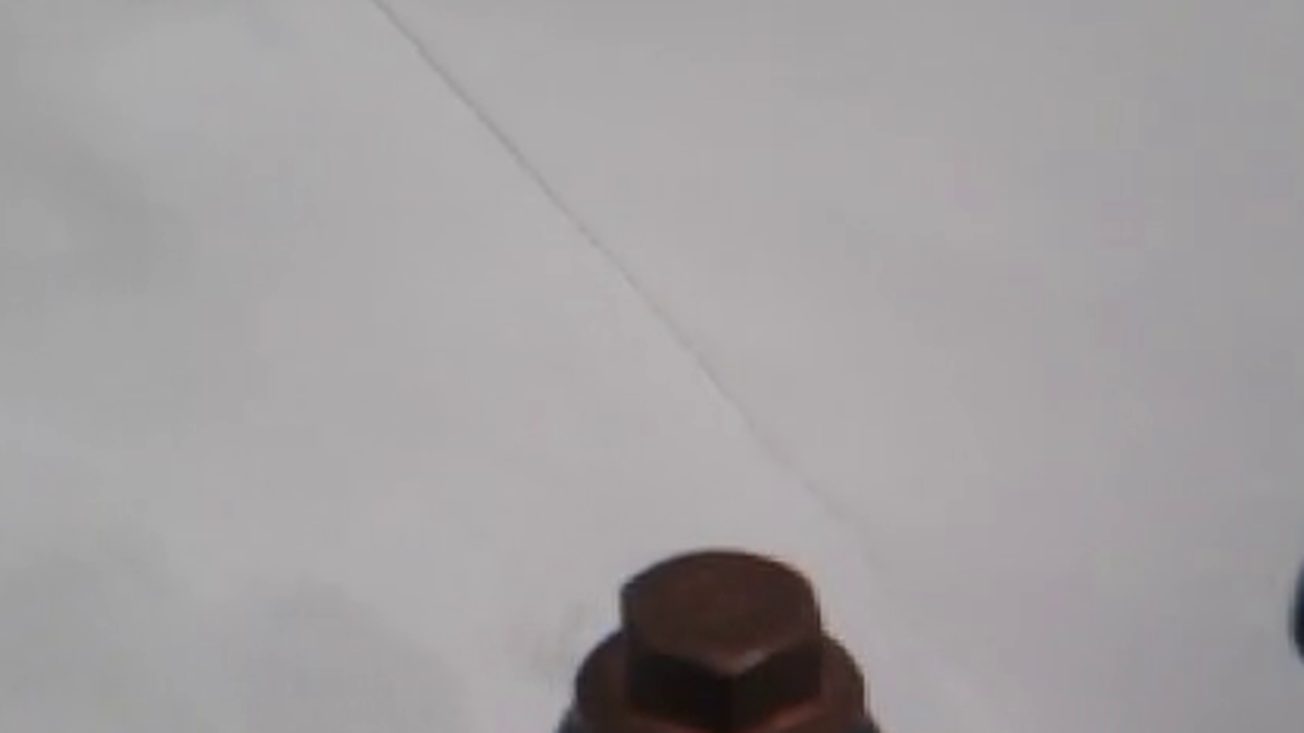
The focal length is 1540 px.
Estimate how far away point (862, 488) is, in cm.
70.6
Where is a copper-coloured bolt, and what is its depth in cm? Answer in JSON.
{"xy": [719, 684], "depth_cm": 10.0}
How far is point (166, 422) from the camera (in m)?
0.486
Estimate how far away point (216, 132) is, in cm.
60.3
